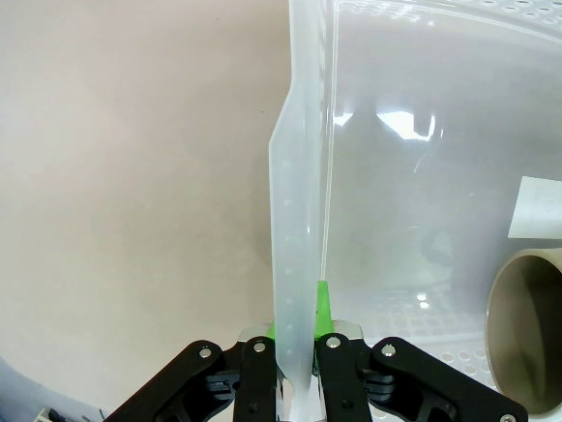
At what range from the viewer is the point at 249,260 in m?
0.21

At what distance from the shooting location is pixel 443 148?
0.17m

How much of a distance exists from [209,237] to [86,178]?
92mm

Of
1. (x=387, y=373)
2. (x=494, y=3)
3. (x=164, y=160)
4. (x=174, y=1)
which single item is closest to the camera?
(x=387, y=373)

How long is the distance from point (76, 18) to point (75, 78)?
0.126 feet

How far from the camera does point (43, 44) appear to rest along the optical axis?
0.17 m

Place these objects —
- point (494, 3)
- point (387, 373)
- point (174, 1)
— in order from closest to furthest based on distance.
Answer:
point (387, 373)
point (494, 3)
point (174, 1)

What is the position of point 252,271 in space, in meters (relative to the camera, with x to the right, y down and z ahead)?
(-0.017, 0.037, 0.209)

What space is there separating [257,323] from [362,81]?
16.2 cm

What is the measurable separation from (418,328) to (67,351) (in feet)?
1.05

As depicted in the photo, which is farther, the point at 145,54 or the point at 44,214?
the point at 44,214

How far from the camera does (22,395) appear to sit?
375mm

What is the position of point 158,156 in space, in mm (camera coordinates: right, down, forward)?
(-70, -31, 190)

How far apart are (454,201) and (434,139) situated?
3.7 centimetres

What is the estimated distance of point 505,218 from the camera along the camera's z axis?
6.98 inches

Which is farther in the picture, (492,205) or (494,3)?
(492,205)

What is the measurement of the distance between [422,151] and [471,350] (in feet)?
0.49

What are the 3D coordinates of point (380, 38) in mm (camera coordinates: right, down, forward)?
(49, -85, 153)

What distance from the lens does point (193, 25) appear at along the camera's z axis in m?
0.16

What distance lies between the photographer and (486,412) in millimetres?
66

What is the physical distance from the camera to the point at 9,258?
0.827ft

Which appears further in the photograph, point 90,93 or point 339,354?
point 90,93

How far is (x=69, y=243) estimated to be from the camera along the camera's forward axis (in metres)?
0.23
